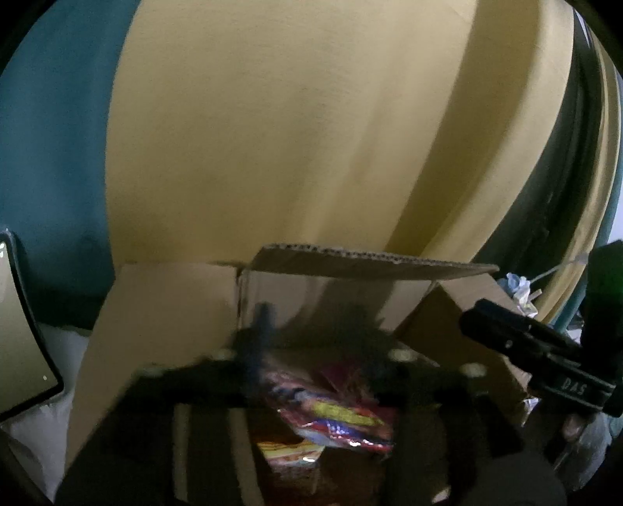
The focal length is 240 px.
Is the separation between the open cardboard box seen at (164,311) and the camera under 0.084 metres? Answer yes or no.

no

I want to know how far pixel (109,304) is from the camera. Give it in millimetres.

About 135 millimetres from the camera.

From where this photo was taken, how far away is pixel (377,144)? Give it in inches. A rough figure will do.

Depth: 9 inches.

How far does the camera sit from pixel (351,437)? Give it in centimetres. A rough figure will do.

Around 14 centimetres.

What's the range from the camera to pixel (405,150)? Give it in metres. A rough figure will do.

The camera is 0.24 metres from pixel (405,150).

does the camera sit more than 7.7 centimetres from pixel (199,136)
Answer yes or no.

yes

